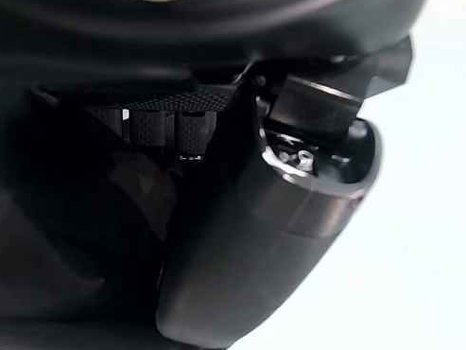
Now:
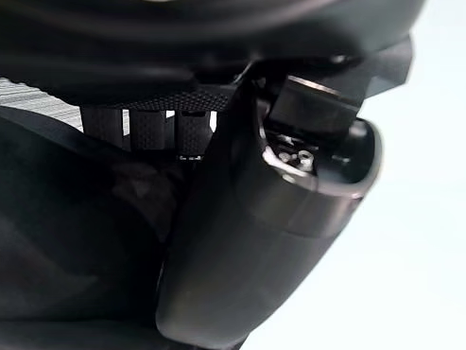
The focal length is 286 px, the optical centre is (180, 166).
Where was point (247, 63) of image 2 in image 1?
on the gripper
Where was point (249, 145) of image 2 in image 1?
on the gripper
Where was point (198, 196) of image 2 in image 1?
on the gripper
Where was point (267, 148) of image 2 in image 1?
on the gripper
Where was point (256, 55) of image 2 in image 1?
on the gripper
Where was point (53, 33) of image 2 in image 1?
on the gripper
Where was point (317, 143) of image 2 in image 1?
on the gripper
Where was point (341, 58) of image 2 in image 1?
on the gripper
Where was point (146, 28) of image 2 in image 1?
on the gripper
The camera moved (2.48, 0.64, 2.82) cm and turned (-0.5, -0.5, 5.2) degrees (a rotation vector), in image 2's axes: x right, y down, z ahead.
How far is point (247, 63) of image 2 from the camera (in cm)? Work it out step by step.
Match in image 1: it moves with the camera, so can't triangulate
Depth by eye ≈ 6.5 cm
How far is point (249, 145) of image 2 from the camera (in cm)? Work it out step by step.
Match in image 1: it moves with the camera, so can't triangulate
Depth by eye ≈ 6.3 cm
